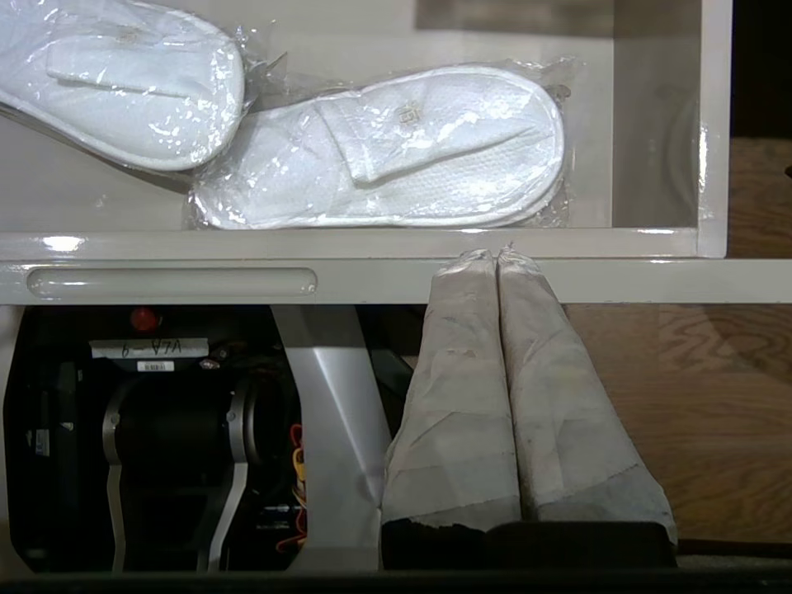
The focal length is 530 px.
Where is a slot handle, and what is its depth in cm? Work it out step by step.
Pixel: (169, 283)
Endpoints: (27, 286), (315, 285)
Span in pixels = √((315 - 27)² + (286 - 285)²) = 288 px
Physical span ≈ 11.7 cm
Depth = focal length · physical span / span in pixels = 530 · 11.7 / 288 = 21.5 cm
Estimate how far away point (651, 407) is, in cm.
80.4
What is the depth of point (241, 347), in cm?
57.7
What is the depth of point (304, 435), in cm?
55.5
